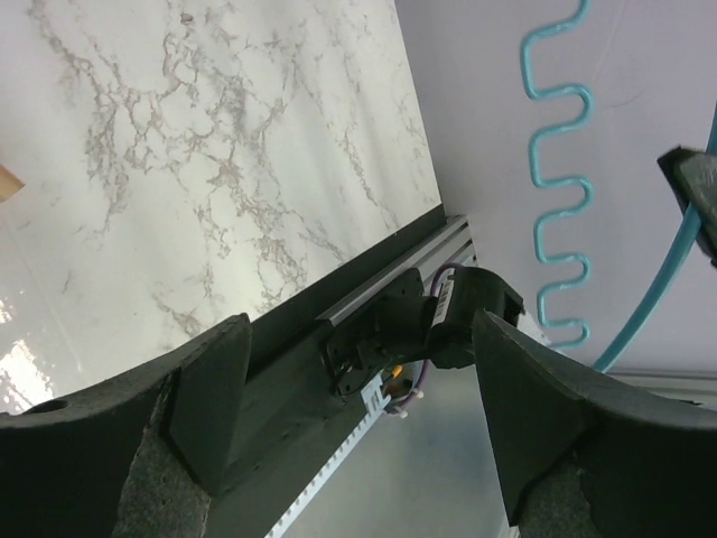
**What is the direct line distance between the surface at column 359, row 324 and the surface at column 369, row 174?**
Best guess: 0.174 metres.

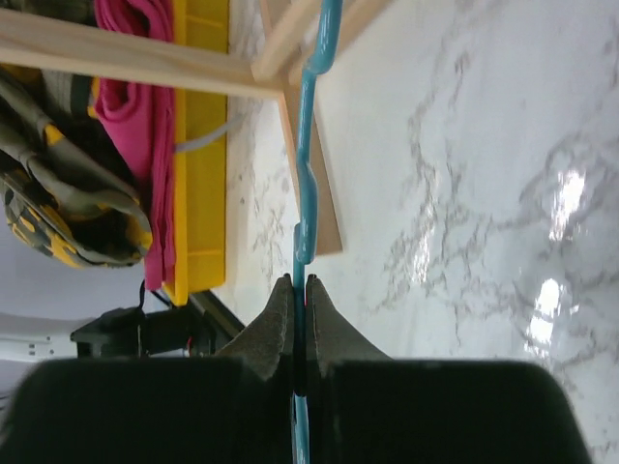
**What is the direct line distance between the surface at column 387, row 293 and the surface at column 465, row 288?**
Best guess: 0.057 metres.

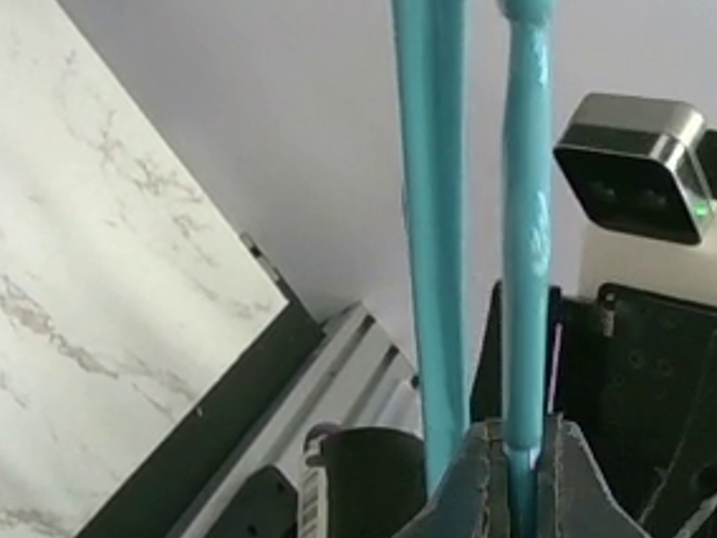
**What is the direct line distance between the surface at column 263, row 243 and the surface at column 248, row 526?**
Best guess: 0.257 metres.

